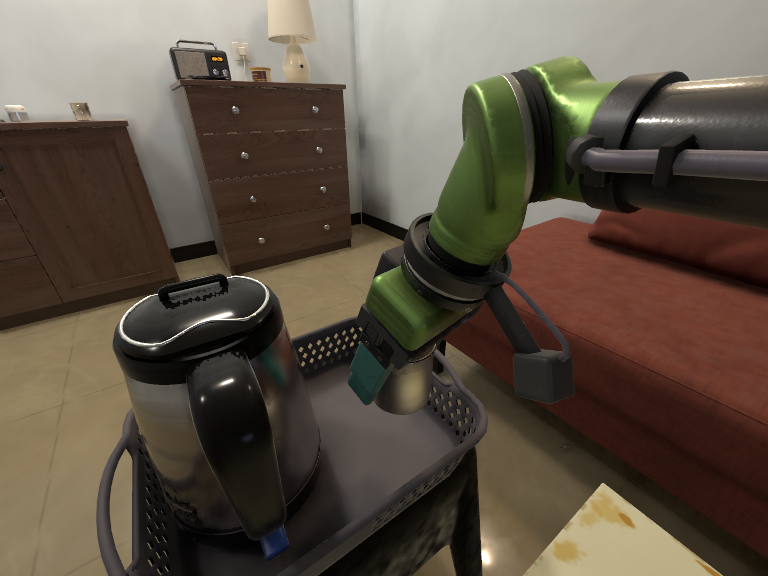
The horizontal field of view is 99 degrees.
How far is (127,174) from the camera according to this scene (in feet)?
4.72

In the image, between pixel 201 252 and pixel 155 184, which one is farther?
pixel 201 252

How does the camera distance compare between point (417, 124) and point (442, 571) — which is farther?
point (417, 124)

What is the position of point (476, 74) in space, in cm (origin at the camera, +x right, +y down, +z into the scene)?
(43.2, -99.6, 152.7)

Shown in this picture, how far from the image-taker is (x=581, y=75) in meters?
0.13

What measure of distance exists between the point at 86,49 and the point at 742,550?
9.226 ft

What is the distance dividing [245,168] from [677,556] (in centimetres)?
189.0

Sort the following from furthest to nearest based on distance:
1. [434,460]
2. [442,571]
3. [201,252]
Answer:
1. [201,252]
2. [442,571]
3. [434,460]

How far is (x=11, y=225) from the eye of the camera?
4.259ft

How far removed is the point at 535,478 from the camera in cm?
82.7

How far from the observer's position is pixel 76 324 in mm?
1460

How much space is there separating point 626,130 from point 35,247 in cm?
198.2

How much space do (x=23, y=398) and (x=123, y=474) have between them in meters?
0.58

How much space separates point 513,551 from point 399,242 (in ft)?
6.09

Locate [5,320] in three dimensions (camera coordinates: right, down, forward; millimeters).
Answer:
(-1642, 141, 1420)

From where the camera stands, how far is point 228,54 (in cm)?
180.6

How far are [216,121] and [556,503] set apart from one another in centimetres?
190.2

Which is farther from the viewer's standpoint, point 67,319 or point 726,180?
point 67,319

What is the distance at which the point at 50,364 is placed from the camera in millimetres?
1227

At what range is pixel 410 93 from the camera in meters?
1.89

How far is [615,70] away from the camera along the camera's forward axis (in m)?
1.11

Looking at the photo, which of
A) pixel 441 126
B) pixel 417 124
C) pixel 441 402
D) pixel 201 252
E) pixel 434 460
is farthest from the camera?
pixel 201 252

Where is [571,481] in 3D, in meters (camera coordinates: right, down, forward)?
(0.469, 0.484, 0.819)
